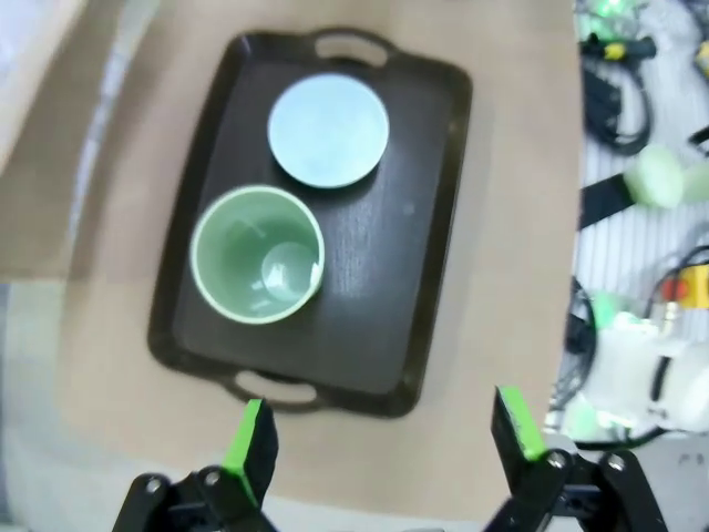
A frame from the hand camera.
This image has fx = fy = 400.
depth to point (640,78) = 0.594 m.
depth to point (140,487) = 0.081 m.
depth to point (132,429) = 0.400 m.
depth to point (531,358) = 0.414 m.
